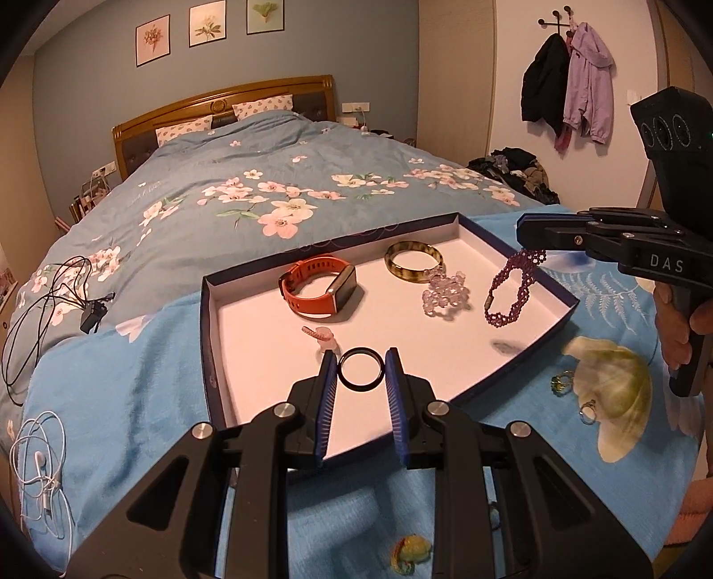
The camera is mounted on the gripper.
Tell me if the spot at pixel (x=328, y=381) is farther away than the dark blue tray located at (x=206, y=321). No
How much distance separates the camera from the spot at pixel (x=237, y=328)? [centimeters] About 21.6 centimeters
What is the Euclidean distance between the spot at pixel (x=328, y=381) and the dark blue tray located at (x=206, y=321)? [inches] About 5.7 inches
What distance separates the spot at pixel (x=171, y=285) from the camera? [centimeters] About 34.8 centimeters
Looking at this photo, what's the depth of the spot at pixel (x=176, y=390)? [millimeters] About 164 millimeters
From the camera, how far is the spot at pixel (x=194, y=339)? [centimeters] About 20.4 centimeters
